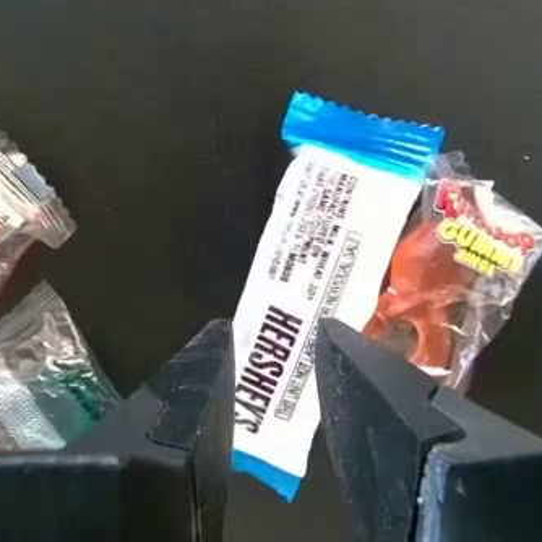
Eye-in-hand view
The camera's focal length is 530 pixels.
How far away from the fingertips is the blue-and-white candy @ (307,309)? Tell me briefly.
The gap from the gripper tips to the blue-and-white candy @ (307,309) is around 0.9 centimetres.
